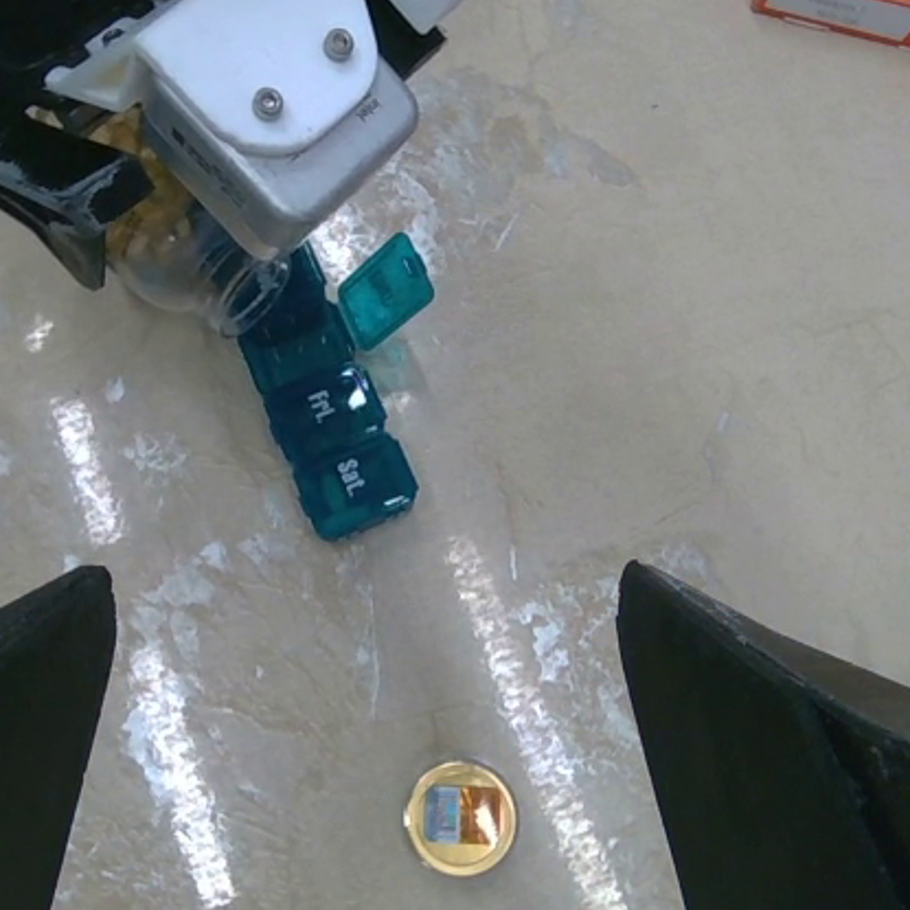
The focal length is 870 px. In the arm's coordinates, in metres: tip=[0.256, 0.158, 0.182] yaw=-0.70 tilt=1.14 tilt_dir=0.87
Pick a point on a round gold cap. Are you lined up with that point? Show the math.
Round gold cap: at (459, 816)
Going straight down, the gripper lands at: (373, 650)
Error right in the image ≈ 0.029 m
Error up in the image ≈ -0.056 m
Image right, in the arm's axes = (cos(yaw), sin(yaw)) = (cos(-0.70), sin(-0.70)) = (0.765, -0.644)
Image up, in the arm's axes = (-sin(yaw), cos(yaw)) = (0.644, 0.765)
Move = error right × image right + error up × image up = 0.029 × (0.765, -0.644) + (-0.056) × (0.644, 0.765) = (-0.014, -0.062) m
Goal = tip + move = (0.256, 0.158) + (-0.014, -0.062) = (0.242, 0.096) m
Distance to move = √((-0.014)² + (-0.062)²) = 0.064 m
Lined up (within 0.02 m)? 0.064 ≥ 0.02, so no
